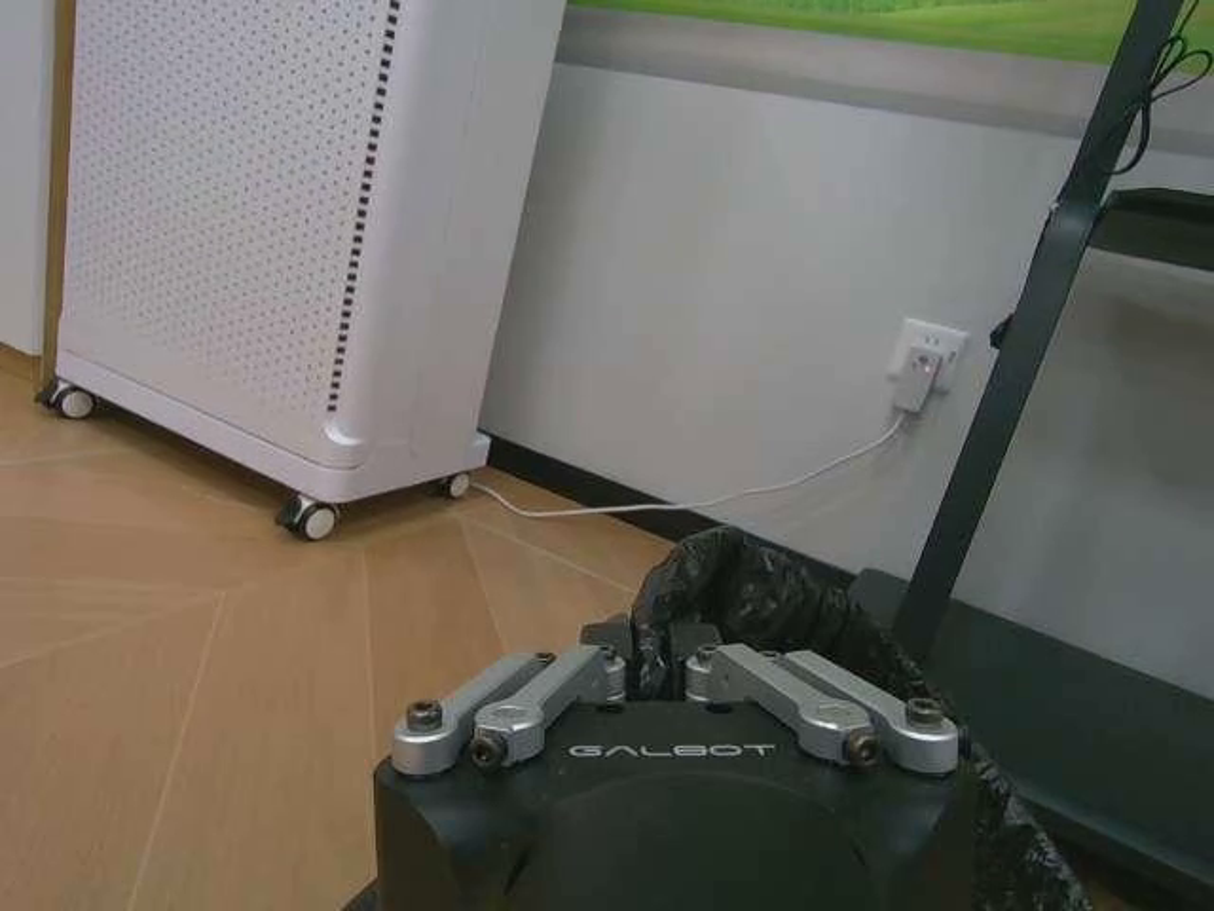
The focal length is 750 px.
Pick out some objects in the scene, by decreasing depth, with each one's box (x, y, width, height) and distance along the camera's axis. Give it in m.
white wall socket: [888, 319, 81, 72]; 1.001 m
white power plug: [893, 347, 50, 67]; 0.996 m
black cable: [1110, 0, 104, 177]; 0.858 m
white air purifier: [44, 0, 521, 539]; 0.850 m
black metal shelf: [1089, 188, 125, 83]; 0.691 m

